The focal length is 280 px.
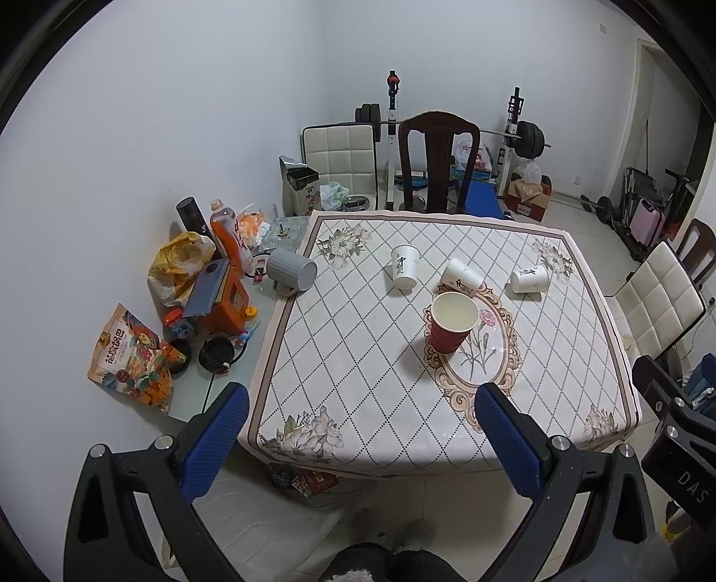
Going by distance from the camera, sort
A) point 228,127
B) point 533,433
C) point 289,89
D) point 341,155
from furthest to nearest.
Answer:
point 341,155
point 289,89
point 228,127
point 533,433

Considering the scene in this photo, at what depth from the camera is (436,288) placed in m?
0.629

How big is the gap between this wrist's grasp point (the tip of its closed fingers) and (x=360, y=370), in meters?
0.396

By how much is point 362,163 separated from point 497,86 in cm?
156.1

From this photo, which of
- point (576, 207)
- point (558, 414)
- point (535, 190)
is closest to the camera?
point (558, 414)

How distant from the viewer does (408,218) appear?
804 millimetres

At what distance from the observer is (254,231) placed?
76.7 cm

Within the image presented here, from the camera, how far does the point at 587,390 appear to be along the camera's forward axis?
425 millimetres

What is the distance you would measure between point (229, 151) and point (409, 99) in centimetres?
181.6

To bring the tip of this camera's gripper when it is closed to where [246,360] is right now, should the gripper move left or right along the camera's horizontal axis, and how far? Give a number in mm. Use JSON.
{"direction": "left", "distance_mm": 243}

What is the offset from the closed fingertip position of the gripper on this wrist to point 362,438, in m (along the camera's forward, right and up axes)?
(0.304, 0.004, -0.196)

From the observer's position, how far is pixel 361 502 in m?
0.880

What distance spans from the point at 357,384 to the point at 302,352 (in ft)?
0.440

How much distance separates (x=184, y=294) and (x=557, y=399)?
0.841 meters

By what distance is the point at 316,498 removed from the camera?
0.592 meters

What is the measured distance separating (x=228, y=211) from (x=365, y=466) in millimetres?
621

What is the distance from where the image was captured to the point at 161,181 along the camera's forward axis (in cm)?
47.4

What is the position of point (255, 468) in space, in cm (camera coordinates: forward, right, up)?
(61.3, -28.3, -44.7)

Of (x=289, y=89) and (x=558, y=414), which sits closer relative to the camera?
(x=558, y=414)

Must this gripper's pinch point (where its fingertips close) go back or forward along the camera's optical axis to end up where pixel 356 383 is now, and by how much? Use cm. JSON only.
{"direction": "forward", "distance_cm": 37.0}

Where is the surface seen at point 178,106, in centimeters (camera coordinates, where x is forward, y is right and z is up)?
(44.3, -46.0, 49.9)

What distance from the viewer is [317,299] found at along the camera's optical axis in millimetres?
632

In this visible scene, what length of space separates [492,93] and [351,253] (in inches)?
85.89

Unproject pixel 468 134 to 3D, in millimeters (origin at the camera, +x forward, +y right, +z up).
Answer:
(1786, 878, 1366)

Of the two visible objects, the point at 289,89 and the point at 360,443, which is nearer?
the point at 360,443

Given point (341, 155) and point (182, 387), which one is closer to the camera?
point (182, 387)

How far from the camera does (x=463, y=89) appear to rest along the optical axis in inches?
64.60
